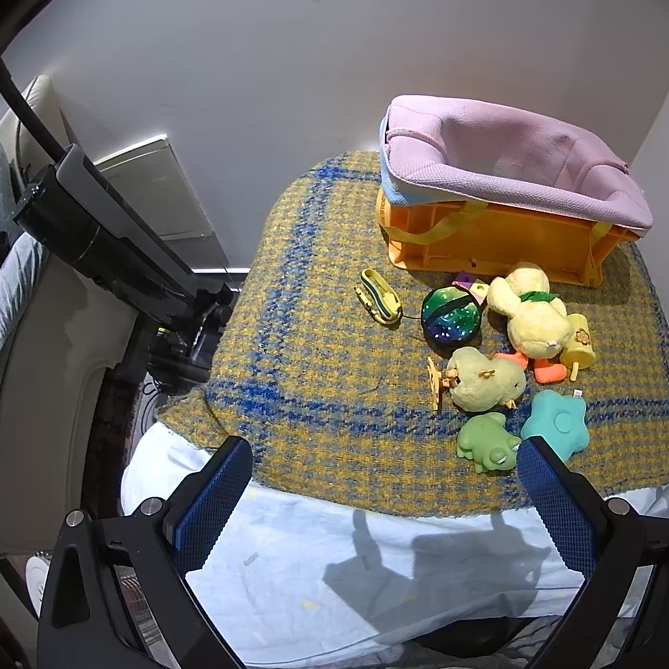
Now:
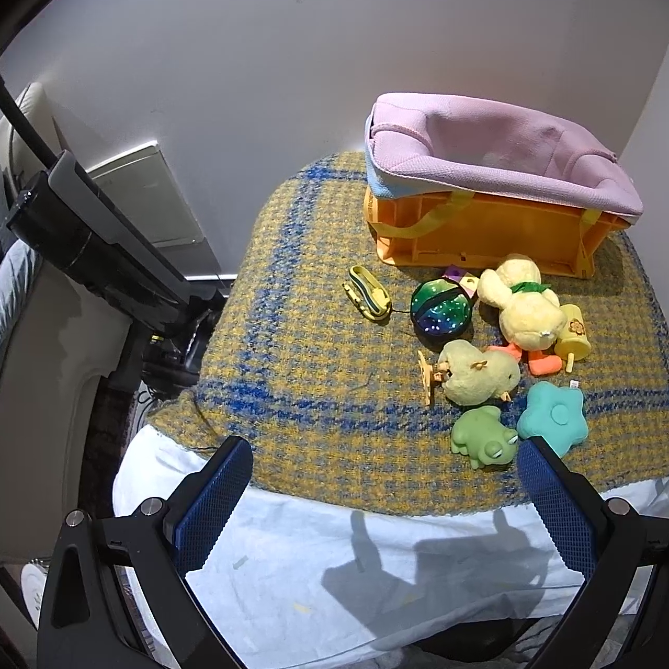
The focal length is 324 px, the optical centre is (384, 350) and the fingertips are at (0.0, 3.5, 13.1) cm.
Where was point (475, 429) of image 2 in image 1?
[481, 435]
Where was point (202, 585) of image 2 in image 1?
[213, 581]
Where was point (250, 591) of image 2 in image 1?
[260, 587]
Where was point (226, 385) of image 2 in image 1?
[237, 385]
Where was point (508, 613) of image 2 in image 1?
[505, 612]
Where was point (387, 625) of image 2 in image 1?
[389, 621]
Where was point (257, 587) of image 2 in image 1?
[267, 584]
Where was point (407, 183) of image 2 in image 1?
[422, 191]
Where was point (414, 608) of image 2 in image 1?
[416, 605]
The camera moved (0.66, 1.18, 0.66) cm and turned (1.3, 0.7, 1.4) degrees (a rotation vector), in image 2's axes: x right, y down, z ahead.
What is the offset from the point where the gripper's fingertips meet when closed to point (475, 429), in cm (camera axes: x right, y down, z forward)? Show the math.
In image 1: (481, 435)
Lens distortion: too large to triangulate
Estimated depth ≈ 26.9 cm
Right of the camera ≈ 7.9 cm
Down from the camera ≈ 6.9 cm
Offset = (right, down, depth) − fingertips = (7.9, 6.9, 26.9) − (0.0, 3.5, 13.1) = (7.9, 3.4, 13.8) cm
Between the fingers? no
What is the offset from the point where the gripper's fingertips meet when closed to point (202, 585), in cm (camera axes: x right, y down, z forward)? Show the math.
In image 1: (213, 581)
Lens distortion: too large to triangulate
Estimated depth ≈ 20.4 cm
Right of the camera ≈ -16.9 cm
Down from the camera ≈ 21.8 cm
Offset = (right, down, depth) − fingertips = (-16.9, 21.8, 20.4) − (0.0, 3.5, 13.1) = (-16.9, 18.3, 7.3) cm
Between the fingers? no
